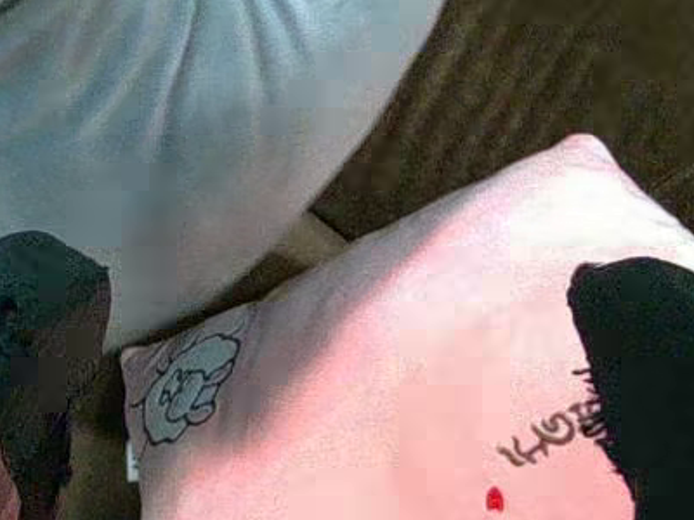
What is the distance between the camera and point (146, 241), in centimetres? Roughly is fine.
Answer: roughly 36 centimetres
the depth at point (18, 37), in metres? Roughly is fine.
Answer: roughly 0.25 metres
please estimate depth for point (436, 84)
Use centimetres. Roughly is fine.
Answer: roughly 59 centimetres
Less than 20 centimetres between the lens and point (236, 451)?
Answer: no
